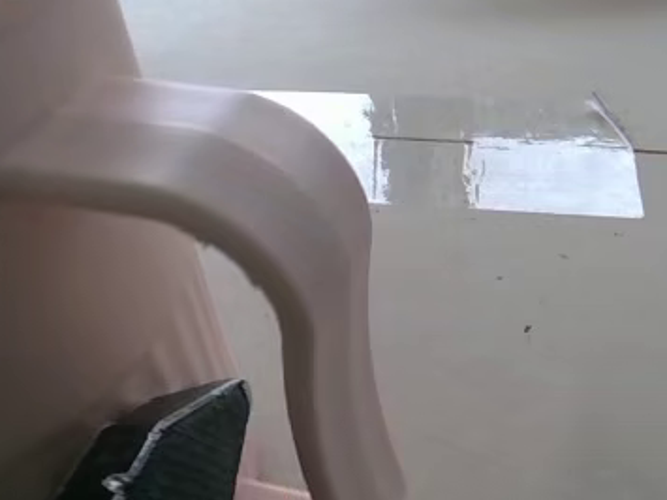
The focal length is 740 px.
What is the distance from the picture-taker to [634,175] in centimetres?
19.3

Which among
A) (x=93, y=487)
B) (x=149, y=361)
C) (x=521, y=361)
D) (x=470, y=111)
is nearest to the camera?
(x=93, y=487)

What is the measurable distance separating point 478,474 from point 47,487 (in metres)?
0.07

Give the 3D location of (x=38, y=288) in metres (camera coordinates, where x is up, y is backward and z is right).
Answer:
(-0.004, -0.077, -0.029)

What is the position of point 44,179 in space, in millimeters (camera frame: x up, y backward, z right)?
(6, -70, -25)

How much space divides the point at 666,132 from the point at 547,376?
10.2 centimetres

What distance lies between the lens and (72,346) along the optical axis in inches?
3.22

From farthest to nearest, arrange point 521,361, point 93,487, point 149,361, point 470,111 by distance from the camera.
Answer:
1. point 470,111
2. point 521,361
3. point 149,361
4. point 93,487

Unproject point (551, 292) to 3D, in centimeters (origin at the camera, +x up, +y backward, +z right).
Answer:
(-0.9, -16.3, 4.9)

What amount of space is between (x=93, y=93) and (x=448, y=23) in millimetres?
211

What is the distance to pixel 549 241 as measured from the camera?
0.18m

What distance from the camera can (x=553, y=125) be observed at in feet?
0.70

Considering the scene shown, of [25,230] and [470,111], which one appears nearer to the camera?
[25,230]

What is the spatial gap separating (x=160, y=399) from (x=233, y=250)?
0.02 metres

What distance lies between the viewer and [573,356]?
146mm

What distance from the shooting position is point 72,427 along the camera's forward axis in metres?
0.08

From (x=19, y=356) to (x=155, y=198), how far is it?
2.4 cm

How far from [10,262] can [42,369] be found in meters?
0.01

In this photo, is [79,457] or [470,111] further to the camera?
[470,111]

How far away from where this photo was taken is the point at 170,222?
0.07 m

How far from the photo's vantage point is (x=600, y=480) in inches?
4.71

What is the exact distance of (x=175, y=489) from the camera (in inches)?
2.95

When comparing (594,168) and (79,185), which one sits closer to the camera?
(79,185)
